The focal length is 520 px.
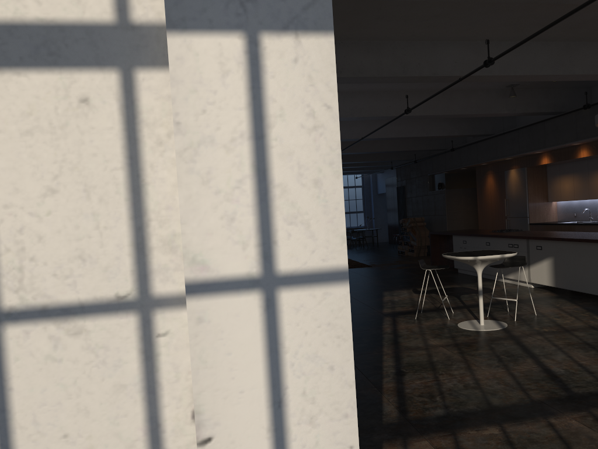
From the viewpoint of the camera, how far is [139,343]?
1345mm

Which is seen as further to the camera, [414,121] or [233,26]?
[414,121]

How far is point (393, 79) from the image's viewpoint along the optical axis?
24.6ft

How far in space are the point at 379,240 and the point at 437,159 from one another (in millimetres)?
10320

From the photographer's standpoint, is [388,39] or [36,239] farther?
[388,39]

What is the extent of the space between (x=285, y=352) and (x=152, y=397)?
15.2 inches

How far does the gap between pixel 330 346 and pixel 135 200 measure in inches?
24.6

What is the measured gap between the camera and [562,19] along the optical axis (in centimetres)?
504

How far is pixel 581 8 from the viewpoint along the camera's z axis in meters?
4.78

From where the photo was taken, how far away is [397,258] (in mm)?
16987

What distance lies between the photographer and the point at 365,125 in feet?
43.5

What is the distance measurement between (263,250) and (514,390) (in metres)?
3.74

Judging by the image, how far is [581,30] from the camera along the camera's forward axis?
24.2ft

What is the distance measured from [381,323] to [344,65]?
3632mm

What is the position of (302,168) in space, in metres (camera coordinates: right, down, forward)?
(-0.05, -0.17, 1.28)

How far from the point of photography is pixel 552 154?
11.9 m

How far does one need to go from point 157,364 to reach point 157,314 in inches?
5.2

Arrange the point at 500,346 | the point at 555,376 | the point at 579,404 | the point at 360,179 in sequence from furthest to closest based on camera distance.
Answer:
the point at 360,179, the point at 500,346, the point at 555,376, the point at 579,404

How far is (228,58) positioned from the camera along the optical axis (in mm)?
1241

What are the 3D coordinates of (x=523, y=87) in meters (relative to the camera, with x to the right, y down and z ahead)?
(4.23, -3.10, 10.81)

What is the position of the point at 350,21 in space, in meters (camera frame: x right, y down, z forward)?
(0.37, -2.69, 6.50)

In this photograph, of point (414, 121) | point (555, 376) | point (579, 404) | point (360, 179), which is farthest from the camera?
point (360, 179)
